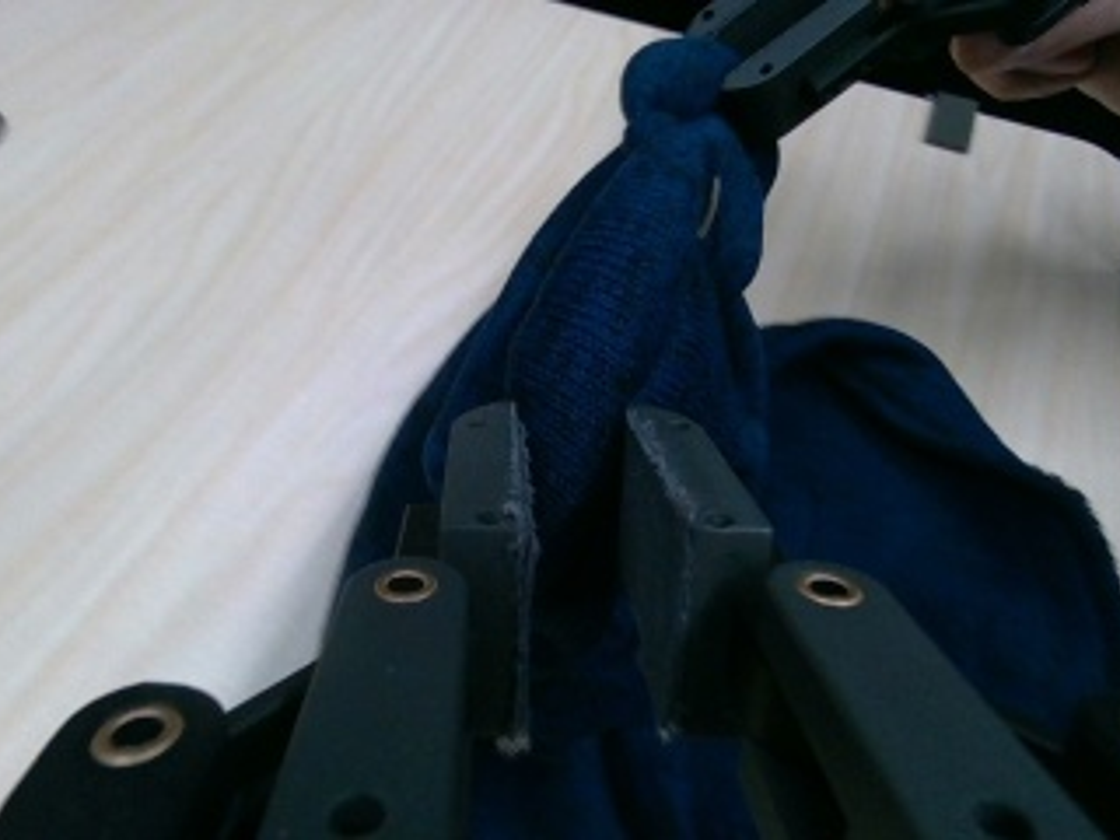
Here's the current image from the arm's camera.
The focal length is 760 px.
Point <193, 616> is 0 millimeters above the tabletop.
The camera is 223 millimeters above the tabletop.
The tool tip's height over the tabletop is 126 millimeters.
